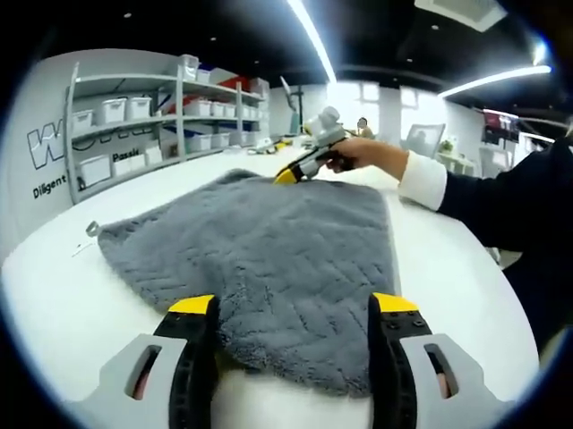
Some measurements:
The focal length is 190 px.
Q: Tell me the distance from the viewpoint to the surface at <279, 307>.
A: That's 0.4 feet.
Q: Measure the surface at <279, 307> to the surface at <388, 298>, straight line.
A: Approximately 0.2 feet.
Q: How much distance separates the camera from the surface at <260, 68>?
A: The depth is 12.5 feet.
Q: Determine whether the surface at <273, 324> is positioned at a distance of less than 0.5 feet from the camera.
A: yes
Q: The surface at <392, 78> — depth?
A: It's about 12.9 feet away.
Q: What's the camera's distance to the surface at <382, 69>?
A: Looks like 11.5 feet.
